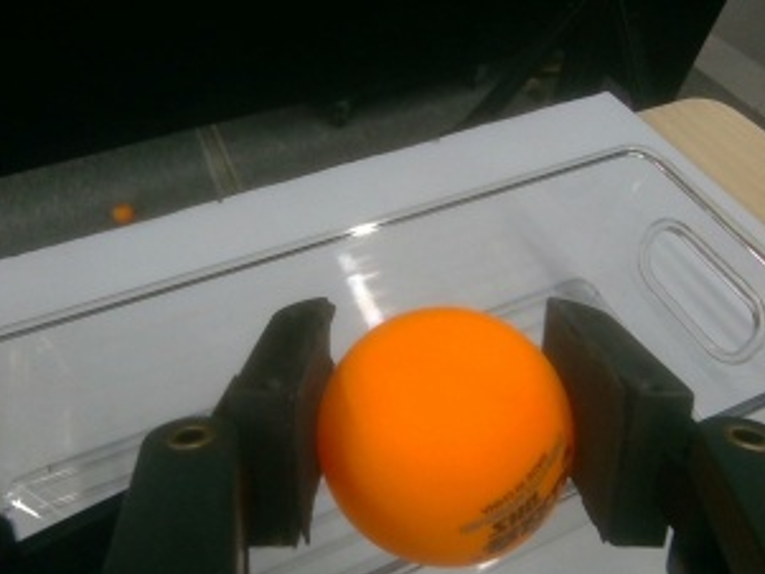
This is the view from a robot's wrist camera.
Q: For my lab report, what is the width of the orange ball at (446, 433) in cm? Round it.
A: 4 centimetres
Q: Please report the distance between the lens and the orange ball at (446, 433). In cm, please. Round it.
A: 8 centimetres
